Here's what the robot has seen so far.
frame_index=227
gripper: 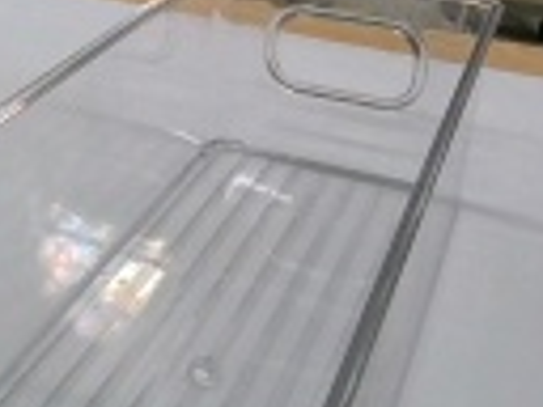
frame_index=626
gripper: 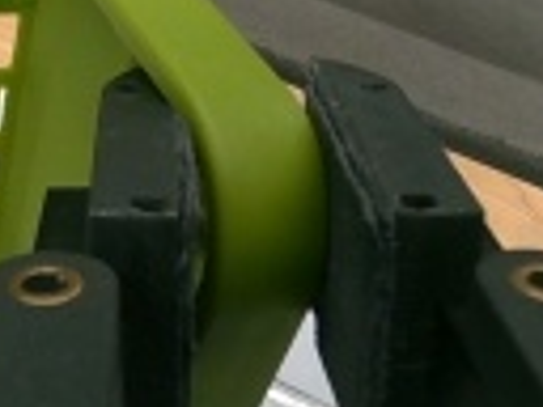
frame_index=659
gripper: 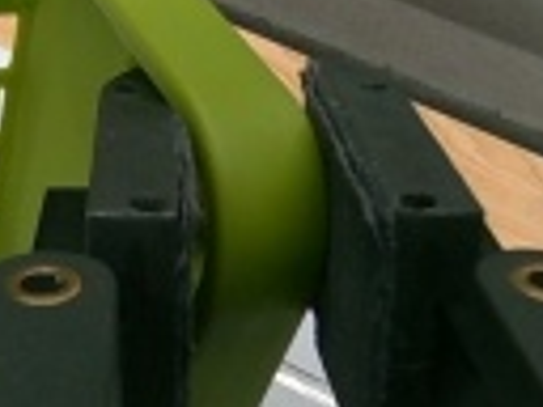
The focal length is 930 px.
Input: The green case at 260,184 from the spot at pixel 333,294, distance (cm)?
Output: About 1.3 centimeters
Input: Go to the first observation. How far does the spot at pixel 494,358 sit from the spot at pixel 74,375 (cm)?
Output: About 11.2 centimeters
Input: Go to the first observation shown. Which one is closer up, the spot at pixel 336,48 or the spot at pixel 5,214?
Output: The spot at pixel 5,214
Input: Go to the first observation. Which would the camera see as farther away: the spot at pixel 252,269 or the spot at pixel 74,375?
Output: The spot at pixel 252,269
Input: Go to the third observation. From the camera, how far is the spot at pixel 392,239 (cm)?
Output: About 7.8 centimeters
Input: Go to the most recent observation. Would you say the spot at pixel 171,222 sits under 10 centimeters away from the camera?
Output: Yes
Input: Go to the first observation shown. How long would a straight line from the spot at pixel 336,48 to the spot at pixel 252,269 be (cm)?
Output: About 17.9 centimeters
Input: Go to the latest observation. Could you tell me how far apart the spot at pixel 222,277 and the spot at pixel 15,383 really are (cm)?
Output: About 3.2 centimeters
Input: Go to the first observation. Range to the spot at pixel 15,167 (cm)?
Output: About 21.8 centimeters
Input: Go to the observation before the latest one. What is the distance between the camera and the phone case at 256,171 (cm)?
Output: About 9.0 centimeters
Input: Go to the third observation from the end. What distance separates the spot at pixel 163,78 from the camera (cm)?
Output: About 29.6 centimeters
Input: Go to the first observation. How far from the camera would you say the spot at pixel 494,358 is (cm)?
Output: About 26.2 centimeters
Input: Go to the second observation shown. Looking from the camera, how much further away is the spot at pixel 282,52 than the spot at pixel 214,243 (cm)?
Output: About 141.4 centimeters
